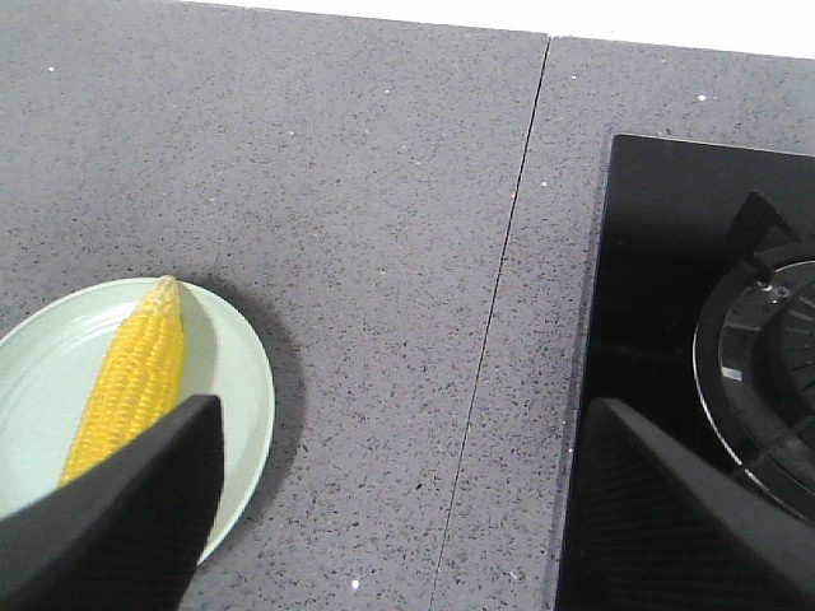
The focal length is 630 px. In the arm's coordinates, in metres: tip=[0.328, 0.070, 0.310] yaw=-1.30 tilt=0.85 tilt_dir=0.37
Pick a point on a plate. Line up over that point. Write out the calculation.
Plate: at (52, 353)
Where the gripper would land: (450, 548)
Gap right in the image ≈ -0.248 m
Gap up in the image ≈ 0.115 m
Image right, in the arm's axes = (cos(yaw), sin(yaw)) = (cos(-1.30), sin(-1.30)) = (0.267, -0.964)
Image up, in the arm's axes = (-sin(yaw), cos(yaw)) = (0.964, 0.267)
Move = gap right × image right + gap up × image up = -0.248 × (0.267, -0.964) + 0.115 × (0.964, 0.267) = (0.045, 0.270) m
New position = tip + move = (0.328, 0.070) + (0.045, 0.270) = (0.373, 0.340) m
Distance to move = √(0.045² + 0.270²) = 0.274 m
Lined up before the move (within 0.02 m)? 0.274 ≥ 0.02, so no
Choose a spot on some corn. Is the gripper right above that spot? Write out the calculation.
Corn: at (136, 385)
Where the gripper would land: (450, 548)
Gap right in the image ≈ -0.168 m
Gap up in the image ≈ 0.080 m
Image right, in the arm's axes = (cos(yaw), sin(yaw)) = (cos(-1.30), sin(-1.30)) = (0.267, -0.964)
Image up, in the arm's axes = (-sin(yaw), cos(yaw)) = (0.964, 0.267)
Move = gap right × image right + gap up × image up = -0.168 × (0.267, -0.964) + 0.080 × (0.964, 0.267) = (0.032, 0.183) m
New position = tip + move = (0.328, 0.070) + (0.032, 0.183) = (0.360, 0.253) m
Distance to move = √(0.032² + 0.183²) = 0.186 m
Lined up (within 0.02 m)? 0.186 ≥ 0.02, so no
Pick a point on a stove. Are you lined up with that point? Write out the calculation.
Stove: at (701, 349)
Where the gripper would land: (450, 548)
Gap right in the image ≈ 0.148 m
Gap up in the image ≈ 0.106 m
Image right, in the arm's axes = (cos(yaw), sin(yaw)) = (cos(-1.30), sin(-1.30)) = (0.267, -0.964)
Image up, in the arm's axes = (-sin(yaw), cos(yaw)) = (0.964, 0.267)
Move = gap right × image right + gap up × image up = 0.148 × (0.267, -0.964) + 0.106 × (0.964, 0.267) = (0.142, -0.114) m
New position = tip + move = (0.328, 0.070) + (0.142, -0.114) = (0.470, -0.044) m
Distance to move = √(0.142² + (-0.114)²) = 0.182 m
Lined up (within 0.02 m)? 0.182 ≥ 0.02, so no
